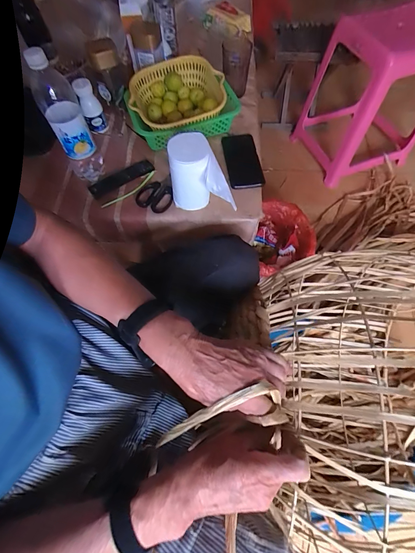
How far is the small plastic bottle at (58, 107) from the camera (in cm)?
53.9
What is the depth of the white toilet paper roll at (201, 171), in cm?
54.8
